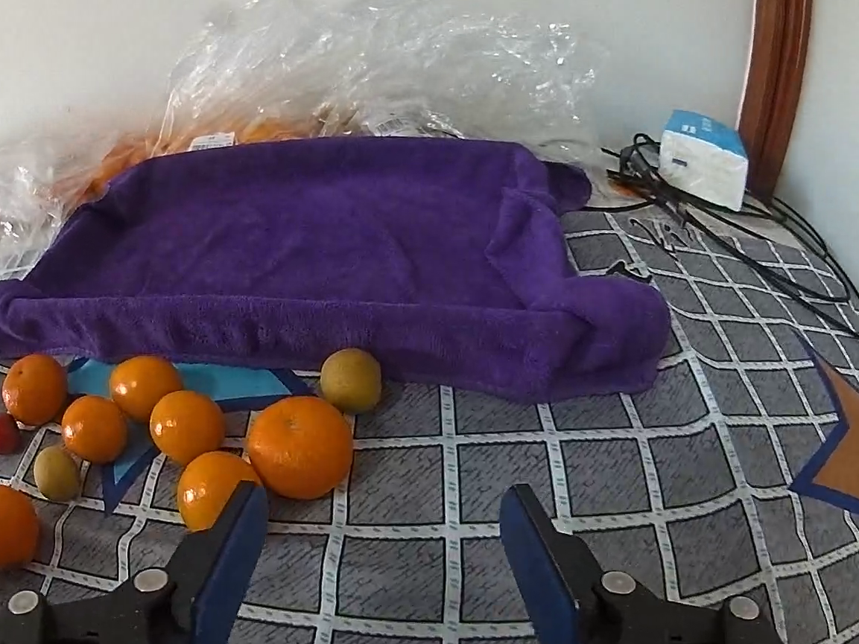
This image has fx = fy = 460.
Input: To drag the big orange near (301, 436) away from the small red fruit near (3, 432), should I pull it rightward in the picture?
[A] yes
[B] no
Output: [A]
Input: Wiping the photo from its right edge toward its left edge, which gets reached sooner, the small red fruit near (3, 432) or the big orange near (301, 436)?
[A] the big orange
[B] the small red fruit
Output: [A]
